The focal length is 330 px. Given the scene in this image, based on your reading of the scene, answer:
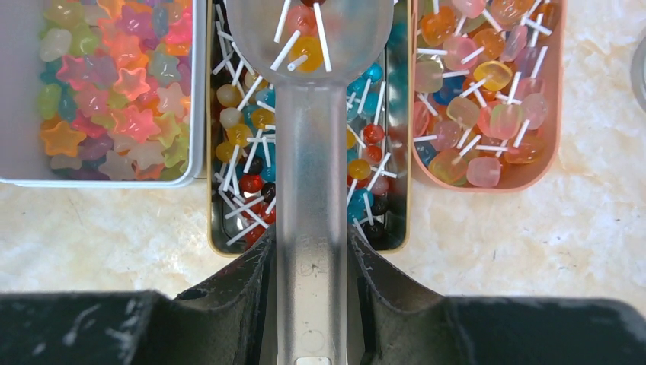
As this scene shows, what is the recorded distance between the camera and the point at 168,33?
0.20 m

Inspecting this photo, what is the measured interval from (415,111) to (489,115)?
4.7 cm

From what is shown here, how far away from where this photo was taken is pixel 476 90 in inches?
8.20

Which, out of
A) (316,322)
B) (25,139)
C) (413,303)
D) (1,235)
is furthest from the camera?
(1,235)

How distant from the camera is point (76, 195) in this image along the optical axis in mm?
218

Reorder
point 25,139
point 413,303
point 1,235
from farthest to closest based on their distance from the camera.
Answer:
point 1,235 → point 25,139 → point 413,303

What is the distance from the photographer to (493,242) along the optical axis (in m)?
0.25

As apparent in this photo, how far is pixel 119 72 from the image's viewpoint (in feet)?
0.65

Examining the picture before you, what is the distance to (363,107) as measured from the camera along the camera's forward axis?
224 mm

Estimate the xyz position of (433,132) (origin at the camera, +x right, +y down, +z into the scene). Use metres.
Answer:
(0.074, -0.035, 0.221)

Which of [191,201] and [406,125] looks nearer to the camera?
[406,125]

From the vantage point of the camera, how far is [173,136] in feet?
0.67

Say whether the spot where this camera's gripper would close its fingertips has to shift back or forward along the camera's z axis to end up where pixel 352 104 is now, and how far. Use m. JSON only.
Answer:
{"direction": "forward", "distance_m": 0.074}

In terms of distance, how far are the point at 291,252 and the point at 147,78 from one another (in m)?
0.16

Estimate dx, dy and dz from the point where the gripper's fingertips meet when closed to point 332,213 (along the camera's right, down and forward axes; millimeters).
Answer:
(7, -11, -38)

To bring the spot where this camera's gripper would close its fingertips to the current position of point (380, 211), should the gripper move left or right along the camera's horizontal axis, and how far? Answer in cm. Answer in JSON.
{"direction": "right", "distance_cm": 4.3}

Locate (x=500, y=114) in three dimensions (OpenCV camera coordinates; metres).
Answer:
(0.112, -0.045, 0.207)

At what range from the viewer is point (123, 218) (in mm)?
221

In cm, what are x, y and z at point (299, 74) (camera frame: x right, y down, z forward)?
(-0.8, -3.7, 10.9)

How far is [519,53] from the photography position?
0.681 feet

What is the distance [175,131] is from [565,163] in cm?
29.1

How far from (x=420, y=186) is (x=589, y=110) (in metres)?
0.15

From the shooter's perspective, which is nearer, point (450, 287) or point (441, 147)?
point (441, 147)

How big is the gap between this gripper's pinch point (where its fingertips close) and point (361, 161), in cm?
8.2

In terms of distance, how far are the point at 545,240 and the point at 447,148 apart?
0.399ft

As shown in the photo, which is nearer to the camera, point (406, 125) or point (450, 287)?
point (406, 125)

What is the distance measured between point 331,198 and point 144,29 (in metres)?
0.18
